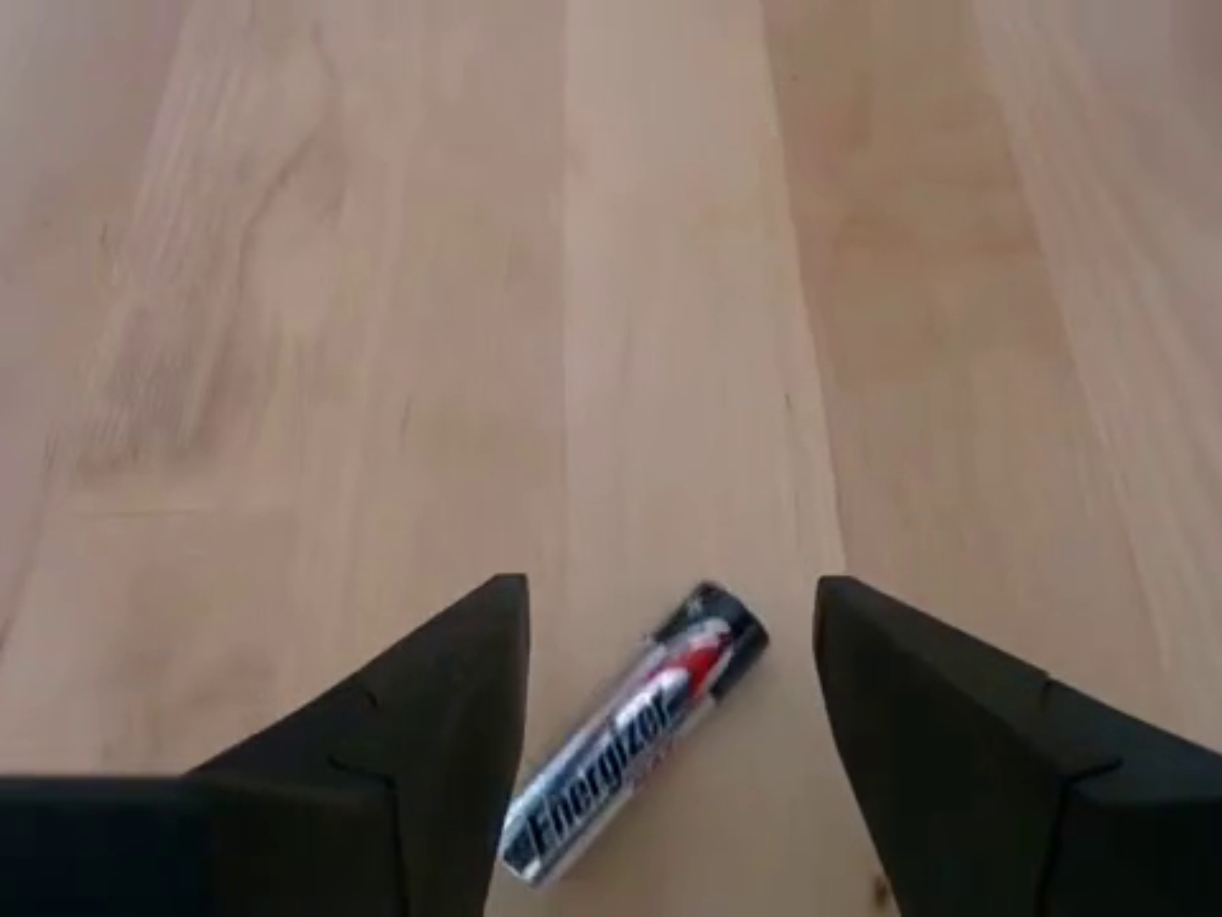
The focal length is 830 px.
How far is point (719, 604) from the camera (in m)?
0.126
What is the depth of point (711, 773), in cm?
12.7
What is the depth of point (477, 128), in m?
0.190
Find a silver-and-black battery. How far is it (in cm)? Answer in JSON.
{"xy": [632, 734], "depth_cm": 11.9}
